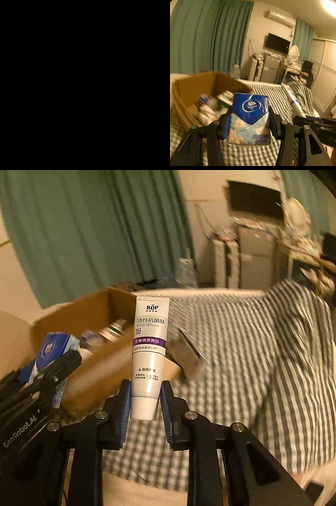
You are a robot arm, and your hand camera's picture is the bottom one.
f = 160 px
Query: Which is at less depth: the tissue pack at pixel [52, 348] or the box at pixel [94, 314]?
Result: the tissue pack
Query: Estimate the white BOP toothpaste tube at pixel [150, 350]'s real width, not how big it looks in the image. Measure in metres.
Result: about 0.026 m
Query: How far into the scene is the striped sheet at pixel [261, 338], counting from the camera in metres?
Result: about 0.352 m
